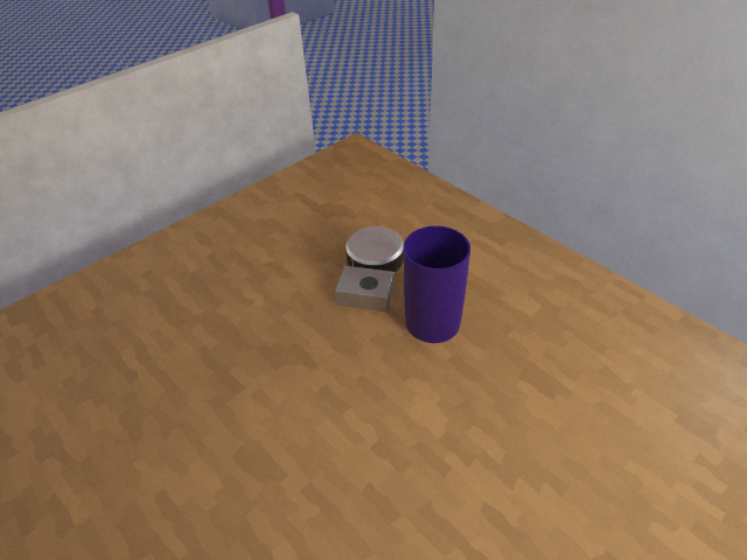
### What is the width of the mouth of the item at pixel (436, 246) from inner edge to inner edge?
Roughly 74 millimetres

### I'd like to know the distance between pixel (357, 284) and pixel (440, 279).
Roughly 161 millimetres

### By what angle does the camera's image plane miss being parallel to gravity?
Roughly 44°

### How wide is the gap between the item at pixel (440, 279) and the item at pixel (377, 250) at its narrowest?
Roughly 66 millimetres

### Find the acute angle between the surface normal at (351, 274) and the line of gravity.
Roughly 0°

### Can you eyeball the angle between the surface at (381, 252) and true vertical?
Roughly 90°

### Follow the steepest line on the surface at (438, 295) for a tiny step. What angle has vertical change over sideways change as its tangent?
Roughly 89°

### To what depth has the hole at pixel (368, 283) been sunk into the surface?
Roughly 14 millimetres

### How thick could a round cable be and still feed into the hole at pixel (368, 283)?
Roughly 26 millimetres

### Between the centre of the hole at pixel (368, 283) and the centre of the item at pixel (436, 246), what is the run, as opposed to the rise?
Roughly 98 millimetres

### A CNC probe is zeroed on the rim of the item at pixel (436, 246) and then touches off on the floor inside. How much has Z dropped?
Roughly 132 millimetres

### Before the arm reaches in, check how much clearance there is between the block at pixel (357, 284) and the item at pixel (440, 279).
Roughly 27 millimetres

